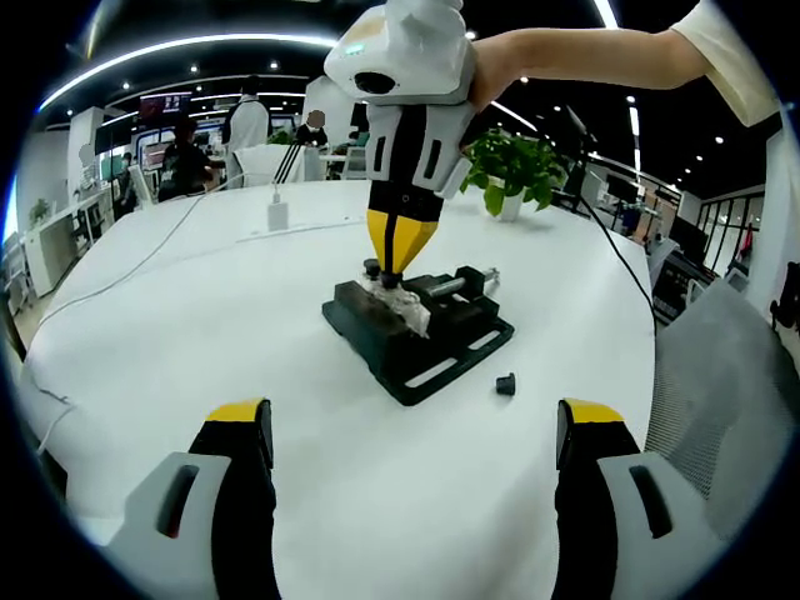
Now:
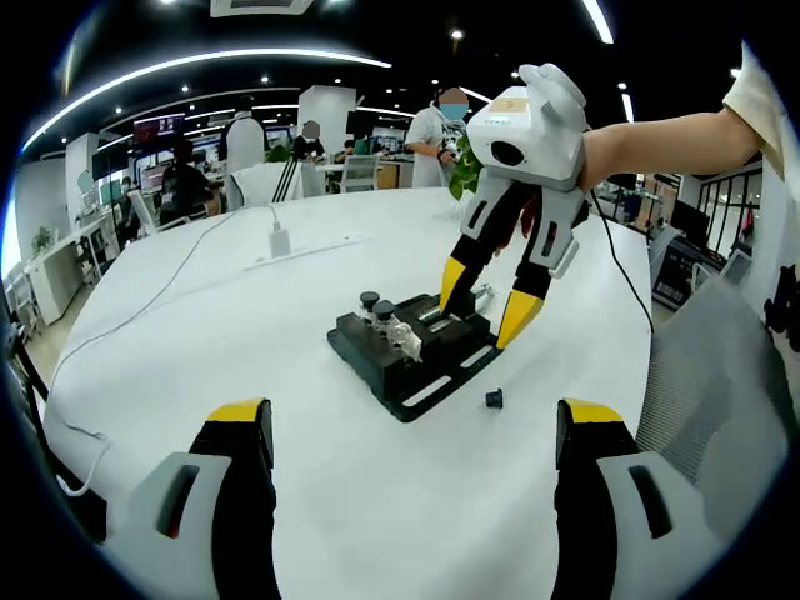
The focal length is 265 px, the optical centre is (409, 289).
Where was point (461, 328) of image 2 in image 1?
[469, 308]
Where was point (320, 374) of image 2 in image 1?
[312, 347]
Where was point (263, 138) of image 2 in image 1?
[267, 123]
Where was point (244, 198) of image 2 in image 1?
[244, 177]
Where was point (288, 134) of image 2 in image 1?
[292, 123]
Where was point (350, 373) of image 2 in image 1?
[346, 347]
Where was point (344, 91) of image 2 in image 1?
hidden
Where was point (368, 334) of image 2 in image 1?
[370, 302]
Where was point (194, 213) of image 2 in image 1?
[193, 192]
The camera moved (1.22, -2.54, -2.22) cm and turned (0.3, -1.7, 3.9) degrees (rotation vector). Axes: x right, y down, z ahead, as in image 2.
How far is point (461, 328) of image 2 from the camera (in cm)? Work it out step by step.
Same point in image 1: (469, 308)
Lens distortion: small
With the camera's turn undone = (469, 308) rotated by (-0.3, 1.7, -3.9) degrees = (479, 305)
Shift in y = 305 - 328 = -23 px
Pixels from centre = 305 - 289 = 16 px
Depth = (focal length * move down - pixels from centre * move ahead) / shift = (265 * (-2.54) - 16 * (-2.22)) / (-23) = (-673.1 - (-35.52)) / (-23) = -637.58 / (-23) = 27.7 cm
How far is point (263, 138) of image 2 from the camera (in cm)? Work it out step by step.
Same point in image 1: (267, 123)
Lens distortion: too large to triangulate
Depth by eye: about 140.2 cm
